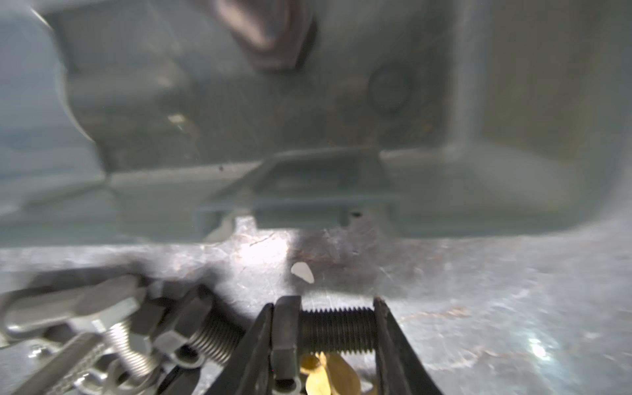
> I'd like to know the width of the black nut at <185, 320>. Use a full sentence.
The black nut at <185, 320> has a width of 1.6 centimeters.
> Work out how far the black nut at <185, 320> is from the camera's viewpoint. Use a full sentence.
Seen from the camera, the black nut at <185, 320> lies at a depth of 9.6 centimeters.
